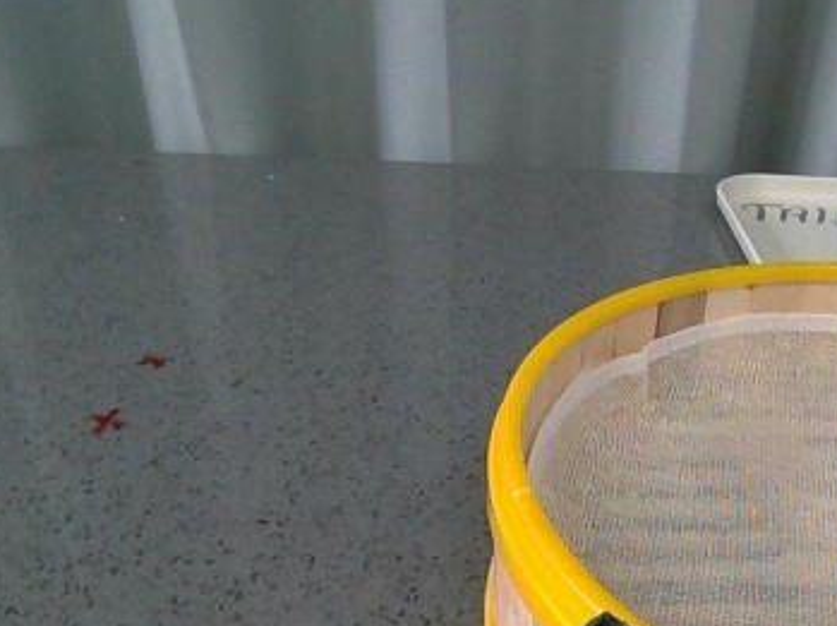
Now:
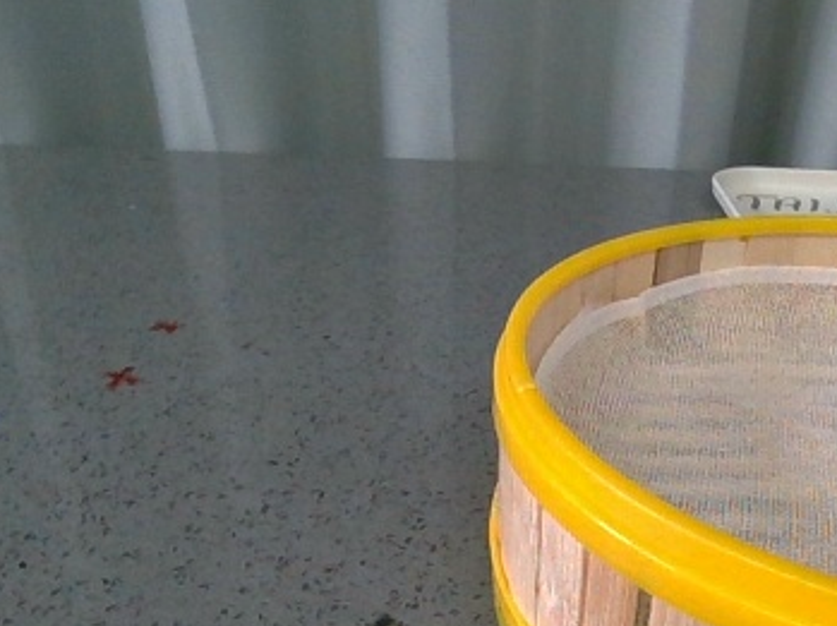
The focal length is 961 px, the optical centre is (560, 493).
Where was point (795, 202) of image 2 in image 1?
[801, 212]
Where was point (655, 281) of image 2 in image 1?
[658, 334]
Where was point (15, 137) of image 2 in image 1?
[0, 138]
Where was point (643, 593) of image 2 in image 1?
out of view
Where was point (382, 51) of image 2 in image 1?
[378, 51]
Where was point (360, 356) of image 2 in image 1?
[354, 395]
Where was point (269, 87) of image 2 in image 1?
[262, 87]
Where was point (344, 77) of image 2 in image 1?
[338, 77]
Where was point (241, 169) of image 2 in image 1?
[233, 173]
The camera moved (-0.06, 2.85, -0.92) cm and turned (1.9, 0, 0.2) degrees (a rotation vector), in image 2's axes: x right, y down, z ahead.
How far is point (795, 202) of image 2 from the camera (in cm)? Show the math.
Same point in image 1: (801, 212)
Lens distortion: small
With the camera's turn undone = (801, 212) rotated by (-1.9, 0, -0.2) degrees = (798, 245)
Shift in y = 245 - 202 = 43 px
Pixels from centre = 245 - 493 = -248 px
Depth = (focal length * move down - pixels from centre * move ahead) / shift = (961 * 2.85 - (-248) * (-0.92)) / 43 = (2738.85 - 228.16) / 43 = 2510.69 / 43 = 58.4 cm
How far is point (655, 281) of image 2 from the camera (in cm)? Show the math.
Same point in image 1: (658, 334)
Lens distortion: small
With the camera's turn undone = (658, 334) rotated by (-1.9, 0, -0.2) degrees = (657, 366)
Shift in y = 366 - 281 = 85 px
Pixels from centre = 366 - 493 = -127 px
Depth = (focal length * move down - pixels from centre * move ahead) / shift = (961 * 2.85 - (-127) * (-0.92)) / 85 = (2738.85 - 116.84) / 85 = 2622.01 / 85 = 30.8 cm
